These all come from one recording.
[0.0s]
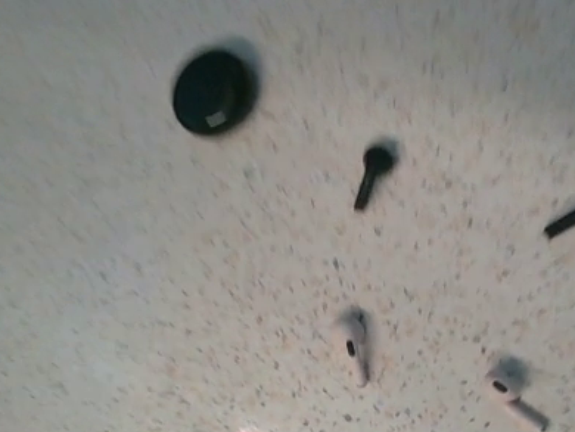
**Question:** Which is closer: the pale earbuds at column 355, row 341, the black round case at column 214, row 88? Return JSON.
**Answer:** {"result": "pale earbuds"}

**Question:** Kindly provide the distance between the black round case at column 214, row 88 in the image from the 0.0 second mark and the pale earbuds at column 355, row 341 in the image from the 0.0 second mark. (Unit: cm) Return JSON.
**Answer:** {"result_cm": 15.2}

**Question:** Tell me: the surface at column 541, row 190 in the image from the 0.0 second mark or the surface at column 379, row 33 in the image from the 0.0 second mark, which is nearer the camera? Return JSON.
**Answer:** {"result": "surface at column 541, row 190 in the image from the 0.0 second mark"}

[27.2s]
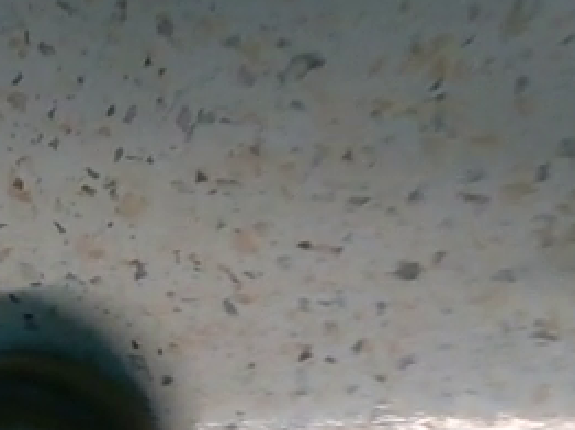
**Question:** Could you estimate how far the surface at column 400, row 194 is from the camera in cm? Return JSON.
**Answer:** {"result_cm": 13.9}

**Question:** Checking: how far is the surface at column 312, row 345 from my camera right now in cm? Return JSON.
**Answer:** {"result_cm": 14.8}

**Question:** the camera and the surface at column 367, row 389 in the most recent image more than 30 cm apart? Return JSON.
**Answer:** {"result": false}

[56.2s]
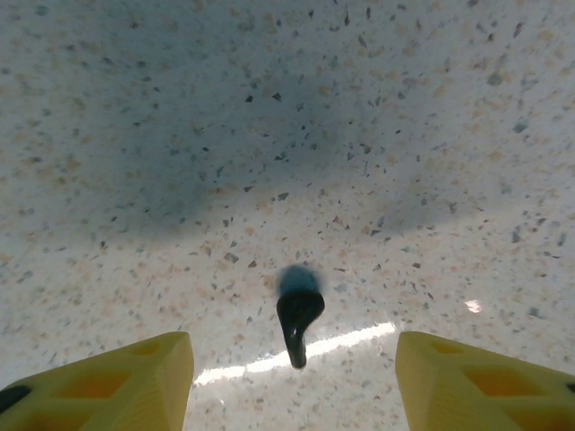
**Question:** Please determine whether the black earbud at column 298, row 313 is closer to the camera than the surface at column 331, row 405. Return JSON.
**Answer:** {"result": true}

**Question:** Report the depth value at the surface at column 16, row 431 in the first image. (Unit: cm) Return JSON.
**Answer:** {"result_cm": 37.9}

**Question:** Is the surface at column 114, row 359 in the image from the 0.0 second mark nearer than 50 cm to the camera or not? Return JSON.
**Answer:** {"result": true}

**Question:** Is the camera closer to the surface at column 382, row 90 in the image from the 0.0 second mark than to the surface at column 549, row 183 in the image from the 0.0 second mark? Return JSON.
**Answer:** {"result": false}

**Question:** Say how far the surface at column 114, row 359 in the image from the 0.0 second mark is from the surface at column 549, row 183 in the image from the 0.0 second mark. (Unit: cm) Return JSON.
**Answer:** {"result_cm": 25.9}

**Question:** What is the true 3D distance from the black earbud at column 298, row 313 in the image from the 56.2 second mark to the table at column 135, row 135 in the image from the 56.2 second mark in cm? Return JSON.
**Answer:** {"result_cm": 7.8}

